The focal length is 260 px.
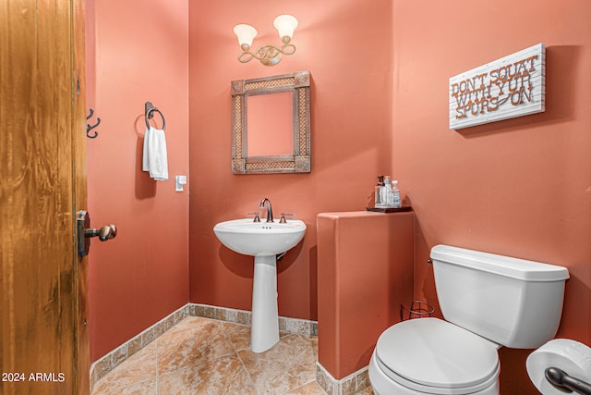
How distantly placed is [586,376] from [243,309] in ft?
5.99

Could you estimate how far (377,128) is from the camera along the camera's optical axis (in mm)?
1778

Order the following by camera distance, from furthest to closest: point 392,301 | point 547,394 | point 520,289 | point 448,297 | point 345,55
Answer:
point 345,55 → point 392,301 → point 448,297 → point 520,289 → point 547,394

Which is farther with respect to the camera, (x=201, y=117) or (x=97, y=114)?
(x=201, y=117)

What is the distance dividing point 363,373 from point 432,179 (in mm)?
1115

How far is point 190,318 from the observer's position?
2107mm

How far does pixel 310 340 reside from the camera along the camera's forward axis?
1805mm

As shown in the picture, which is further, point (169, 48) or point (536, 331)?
point (169, 48)

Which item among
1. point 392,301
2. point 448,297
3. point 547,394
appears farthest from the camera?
point 392,301

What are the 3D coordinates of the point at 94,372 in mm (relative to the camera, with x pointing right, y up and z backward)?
(-1080, -939, -1388)

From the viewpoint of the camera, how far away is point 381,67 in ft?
5.78

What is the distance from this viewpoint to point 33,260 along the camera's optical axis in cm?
41

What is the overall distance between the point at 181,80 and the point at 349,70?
131 centimetres

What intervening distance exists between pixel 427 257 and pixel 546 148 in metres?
0.75

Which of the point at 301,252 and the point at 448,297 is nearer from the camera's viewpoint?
the point at 448,297

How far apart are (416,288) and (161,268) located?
1.72 metres

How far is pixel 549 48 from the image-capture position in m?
1.02

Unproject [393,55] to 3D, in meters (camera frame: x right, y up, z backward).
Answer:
(0.66, 0.95, -1.73)

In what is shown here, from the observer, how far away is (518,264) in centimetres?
103

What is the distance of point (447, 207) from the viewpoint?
1.40m

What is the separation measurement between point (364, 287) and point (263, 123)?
1341mm

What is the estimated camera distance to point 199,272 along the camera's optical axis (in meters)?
2.13

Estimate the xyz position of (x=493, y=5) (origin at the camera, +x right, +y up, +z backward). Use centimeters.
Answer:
(92, 89, -120)
